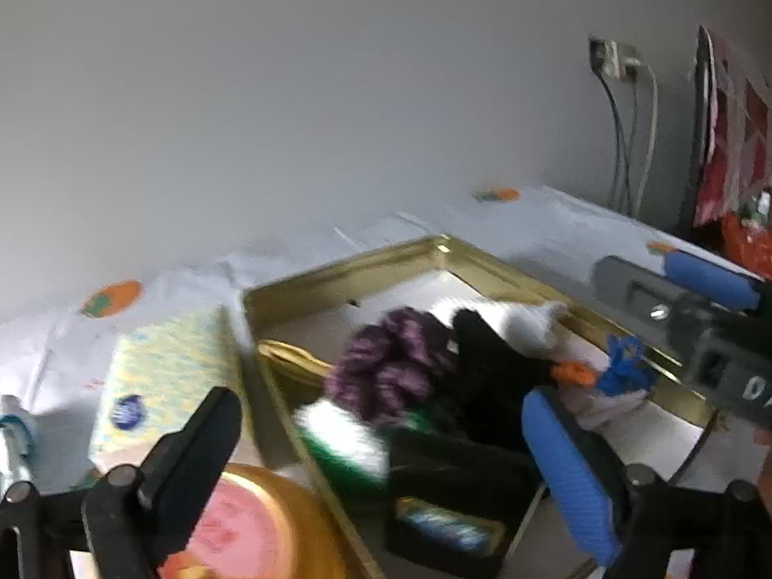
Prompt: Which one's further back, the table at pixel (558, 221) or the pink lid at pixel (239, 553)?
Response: The table.

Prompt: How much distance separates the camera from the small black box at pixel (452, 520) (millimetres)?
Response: 128 mm.

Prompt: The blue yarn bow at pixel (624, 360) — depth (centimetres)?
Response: 20.3 cm.

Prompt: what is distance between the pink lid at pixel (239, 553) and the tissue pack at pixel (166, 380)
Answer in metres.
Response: 0.129 m.

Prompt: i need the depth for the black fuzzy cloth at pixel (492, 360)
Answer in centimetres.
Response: 20.7 cm.

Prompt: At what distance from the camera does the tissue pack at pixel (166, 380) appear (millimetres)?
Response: 220 mm.

